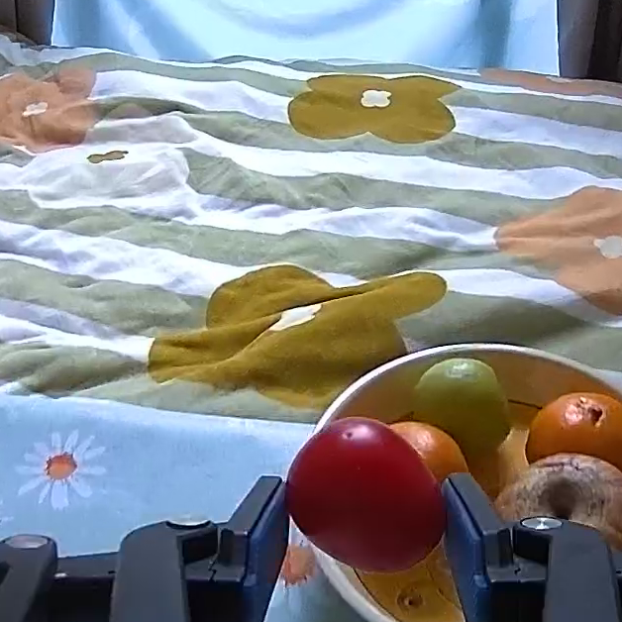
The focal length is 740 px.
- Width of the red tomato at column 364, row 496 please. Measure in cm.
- About 3 centimeters.
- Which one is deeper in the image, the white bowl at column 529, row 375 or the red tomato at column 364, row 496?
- It's the white bowl.
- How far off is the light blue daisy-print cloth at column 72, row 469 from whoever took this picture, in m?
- 0.39 meters or so.
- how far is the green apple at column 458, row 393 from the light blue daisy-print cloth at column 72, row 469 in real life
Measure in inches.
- It's about 9 inches.
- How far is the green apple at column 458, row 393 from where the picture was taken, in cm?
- It's 38 centimeters away.
